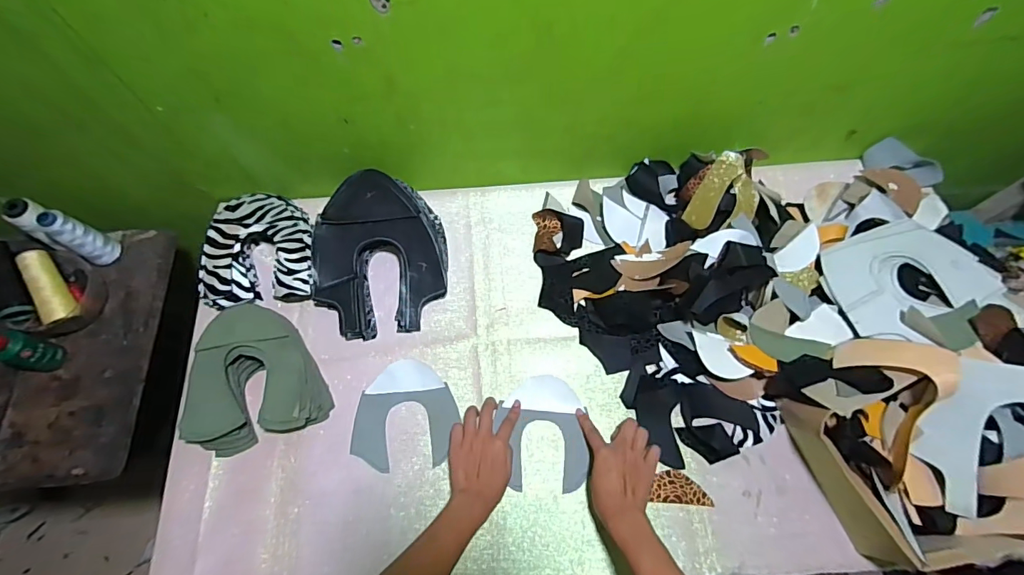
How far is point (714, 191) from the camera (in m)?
0.643
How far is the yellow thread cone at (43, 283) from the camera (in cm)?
66.1
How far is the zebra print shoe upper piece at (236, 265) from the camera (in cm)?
70.3
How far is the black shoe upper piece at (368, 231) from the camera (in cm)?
68.9
